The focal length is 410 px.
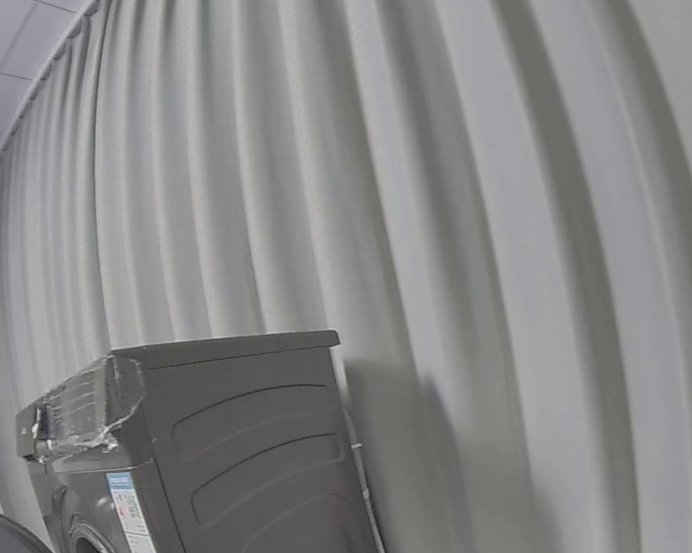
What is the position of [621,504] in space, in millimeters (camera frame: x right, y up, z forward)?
(494, -397, 554)

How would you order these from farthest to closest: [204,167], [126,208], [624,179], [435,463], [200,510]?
[126,208] → [204,167] → [435,463] → [624,179] → [200,510]

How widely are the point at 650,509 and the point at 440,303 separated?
1.867 feet

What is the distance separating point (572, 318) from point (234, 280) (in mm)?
866

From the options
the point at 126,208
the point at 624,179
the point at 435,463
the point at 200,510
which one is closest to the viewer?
the point at 200,510

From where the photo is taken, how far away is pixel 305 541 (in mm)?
539

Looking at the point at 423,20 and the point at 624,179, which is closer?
the point at 624,179

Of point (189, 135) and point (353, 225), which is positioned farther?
point (189, 135)

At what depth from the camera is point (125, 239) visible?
1460 millimetres

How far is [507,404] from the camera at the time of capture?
73.9 centimetres

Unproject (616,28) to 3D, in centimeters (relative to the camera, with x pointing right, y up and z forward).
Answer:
(45.8, 49.9, 63.8)

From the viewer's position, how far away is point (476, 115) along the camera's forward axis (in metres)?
0.817

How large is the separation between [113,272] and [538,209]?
4.699ft

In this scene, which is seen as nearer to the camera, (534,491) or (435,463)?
(534,491)

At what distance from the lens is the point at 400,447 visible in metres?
0.826

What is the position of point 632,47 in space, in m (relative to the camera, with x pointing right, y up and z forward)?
(0.481, 0.459, 0.623)

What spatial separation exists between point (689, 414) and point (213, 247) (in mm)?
1178

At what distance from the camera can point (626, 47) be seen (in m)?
0.627

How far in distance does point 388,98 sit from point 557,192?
1.376 ft

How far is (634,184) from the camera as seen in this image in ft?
1.973

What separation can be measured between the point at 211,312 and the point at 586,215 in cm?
95.0

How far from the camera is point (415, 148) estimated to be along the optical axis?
843mm

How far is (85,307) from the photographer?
1574 mm
